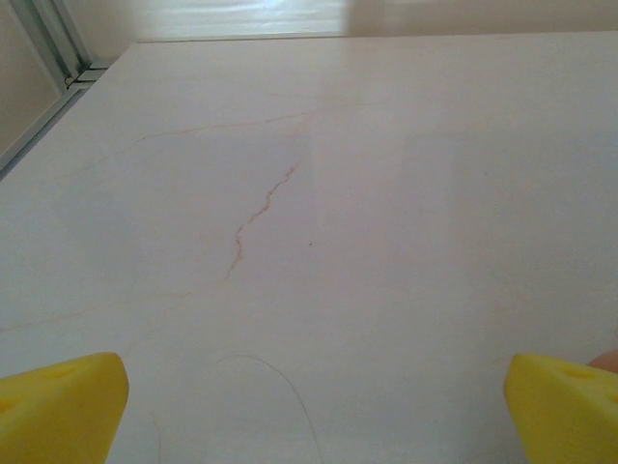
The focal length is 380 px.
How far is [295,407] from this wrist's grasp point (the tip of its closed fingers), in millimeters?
71

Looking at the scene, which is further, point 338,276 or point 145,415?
point 338,276

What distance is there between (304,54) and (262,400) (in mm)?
340

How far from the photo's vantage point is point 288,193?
242 millimetres

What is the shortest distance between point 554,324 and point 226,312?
0.505 ft

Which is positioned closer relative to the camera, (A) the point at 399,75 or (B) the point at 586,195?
(B) the point at 586,195

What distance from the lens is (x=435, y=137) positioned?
0.277 m

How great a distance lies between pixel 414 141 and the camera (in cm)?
27.4

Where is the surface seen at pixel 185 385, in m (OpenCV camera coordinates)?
(-0.053, 0.066, 0.162)

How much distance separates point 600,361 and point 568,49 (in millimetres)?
337

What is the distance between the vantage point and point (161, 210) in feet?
0.781

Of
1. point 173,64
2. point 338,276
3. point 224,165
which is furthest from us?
point 173,64

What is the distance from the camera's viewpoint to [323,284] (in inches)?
7.65

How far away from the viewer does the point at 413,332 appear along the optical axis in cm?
17.4

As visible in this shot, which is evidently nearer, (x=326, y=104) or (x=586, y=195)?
(x=586, y=195)

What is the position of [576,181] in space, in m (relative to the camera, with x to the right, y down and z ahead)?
(0.169, -0.032, 0.238)

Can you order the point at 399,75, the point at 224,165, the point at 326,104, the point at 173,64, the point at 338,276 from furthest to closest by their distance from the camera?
the point at 173,64
the point at 399,75
the point at 326,104
the point at 224,165
the point at 338,276

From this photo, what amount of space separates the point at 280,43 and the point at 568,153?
0.977 feet

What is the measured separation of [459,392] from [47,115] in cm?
42.7

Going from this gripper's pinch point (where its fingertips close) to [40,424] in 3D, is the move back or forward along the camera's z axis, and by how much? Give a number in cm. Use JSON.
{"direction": "back", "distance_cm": 2.7}

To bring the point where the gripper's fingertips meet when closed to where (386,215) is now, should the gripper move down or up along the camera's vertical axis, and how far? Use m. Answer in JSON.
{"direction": "up", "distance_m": 0.045}

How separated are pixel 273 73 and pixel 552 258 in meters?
0.281

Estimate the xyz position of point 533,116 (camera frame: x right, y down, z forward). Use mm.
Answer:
(172, -88, 289)

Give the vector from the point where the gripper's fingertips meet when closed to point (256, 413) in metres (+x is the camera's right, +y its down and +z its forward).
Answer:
(-0.023, 0.039, 0.060)

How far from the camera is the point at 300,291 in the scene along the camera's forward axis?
0.192 m

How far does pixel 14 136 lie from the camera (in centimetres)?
35.2

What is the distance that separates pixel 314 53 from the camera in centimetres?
38.4
